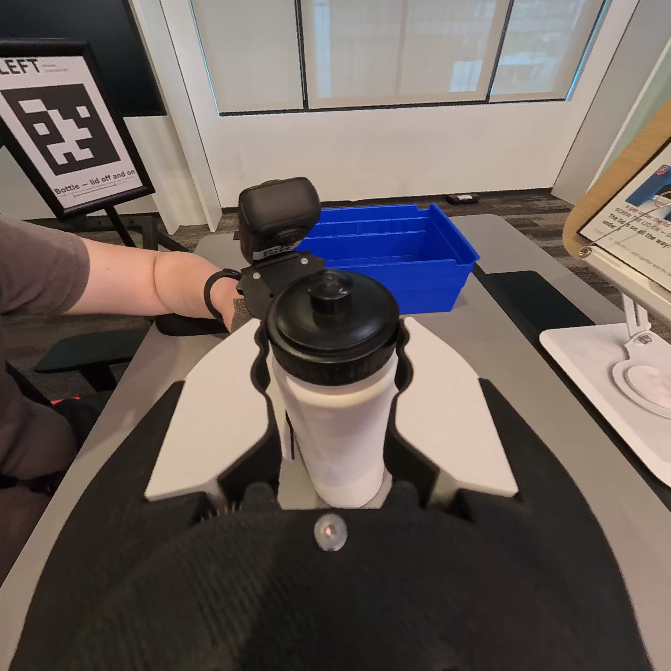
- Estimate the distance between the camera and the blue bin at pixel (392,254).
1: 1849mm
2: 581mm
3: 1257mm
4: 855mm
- 2: 581mm
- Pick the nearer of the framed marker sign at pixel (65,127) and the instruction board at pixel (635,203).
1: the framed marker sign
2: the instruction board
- 2: the instruction board
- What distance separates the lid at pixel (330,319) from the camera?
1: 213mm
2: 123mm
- 2: 123mm
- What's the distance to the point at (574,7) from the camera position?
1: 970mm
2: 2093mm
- 2: 2093mm
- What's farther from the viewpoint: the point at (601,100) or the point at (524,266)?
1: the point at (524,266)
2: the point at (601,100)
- 2: the point at (601,100)
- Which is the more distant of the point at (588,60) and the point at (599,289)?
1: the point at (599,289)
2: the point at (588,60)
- 2: the point at (588,60)
